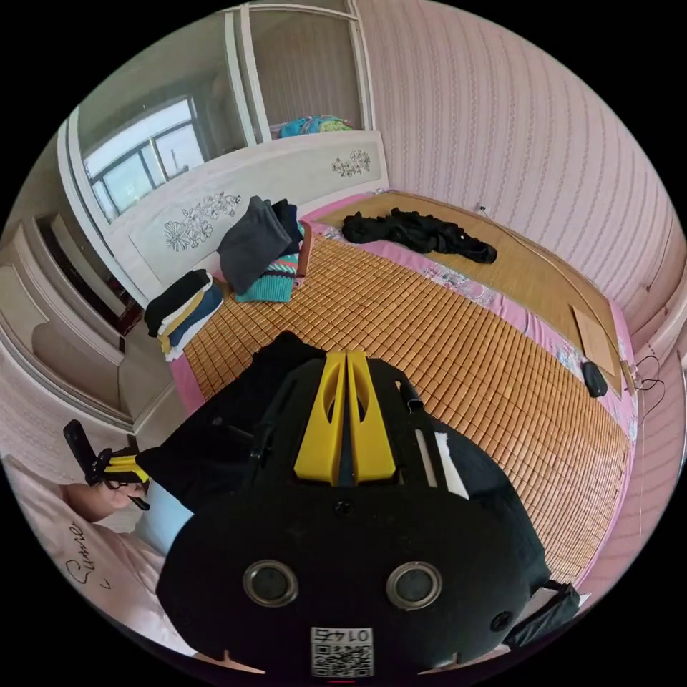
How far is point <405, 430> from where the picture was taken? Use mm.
70 millimeters
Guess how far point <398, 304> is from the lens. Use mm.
577 millimeters
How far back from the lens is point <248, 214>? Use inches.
18.6 inches
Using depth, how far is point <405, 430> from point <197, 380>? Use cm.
63.8 centimeters
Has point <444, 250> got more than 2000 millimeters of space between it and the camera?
no
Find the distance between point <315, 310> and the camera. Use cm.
59.1 centimeters
